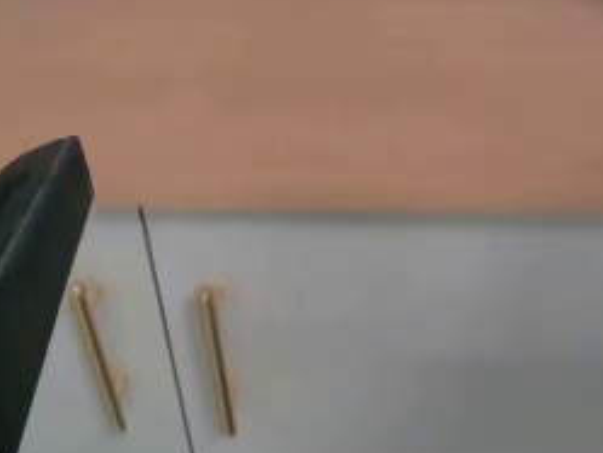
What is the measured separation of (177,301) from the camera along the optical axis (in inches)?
20.27

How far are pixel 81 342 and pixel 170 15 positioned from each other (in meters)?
0.254

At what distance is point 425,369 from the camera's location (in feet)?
1.818

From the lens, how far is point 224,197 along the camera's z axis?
17.24 inches

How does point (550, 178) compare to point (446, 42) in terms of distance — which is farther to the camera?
point (446, 42)

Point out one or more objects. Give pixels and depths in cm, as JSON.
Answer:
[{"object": "cabinet doors", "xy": [279, 403], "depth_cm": 59.3}]

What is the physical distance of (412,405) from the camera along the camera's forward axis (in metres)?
0.586

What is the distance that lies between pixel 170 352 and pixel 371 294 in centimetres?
15.4

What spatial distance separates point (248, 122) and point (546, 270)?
0.203 metres

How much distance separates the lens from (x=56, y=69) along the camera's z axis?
0.548 meters

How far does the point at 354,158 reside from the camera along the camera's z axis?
1.477ft

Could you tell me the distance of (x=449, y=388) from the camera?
0.569 metres

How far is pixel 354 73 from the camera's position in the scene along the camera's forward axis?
524 mm

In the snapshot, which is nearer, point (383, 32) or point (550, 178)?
point (550, 178)

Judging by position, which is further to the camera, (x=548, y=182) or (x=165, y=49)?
(x=165, y=49)

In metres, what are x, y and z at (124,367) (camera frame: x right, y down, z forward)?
(-0.127, 0.100, 0.574)

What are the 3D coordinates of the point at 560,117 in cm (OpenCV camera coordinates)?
(15.9, -6.7, 47.5)

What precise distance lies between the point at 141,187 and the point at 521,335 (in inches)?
10.49
